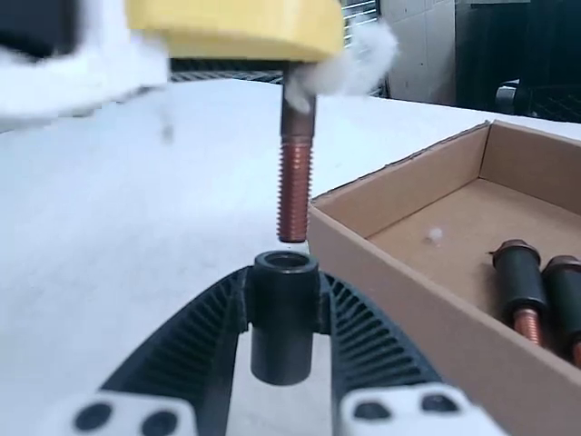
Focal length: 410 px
What distance is the point at x=54, y=142 from the camera at in centimetres? Answer in a sentence.
I'd say 51.6 cm.
i need the depth for the point at x=342, y=337
Give it in centimetres. Tell me briefly.
Depth: 9.4 cm.
How much distance separates the camera from the point at x=575, y=327 in centimetres? Answer in a sentence.
It's 15.8 cm away.
Estimate the camera's range to the point at x=316, y=305. Give it in centimetres. Tell me briefly.
Estimated at 11.4 cm.
Straight-line distance, the point at x=342, y=337 to the point at x=204, y=218 in centimetres? Answer in a sentence.
I'd say 22.7 cm.
Report the depth difference of the point at x=36, y=181 with respect to the point at x=204, y=218. Give it in centimetres. Answer in a sentence.
It's 11.2 cm deeper.
If I'm looking through this camera, how far away is the point at x=182, y=161 in centimetres? Answer in a sentence.
The depth is 40.1 cm.
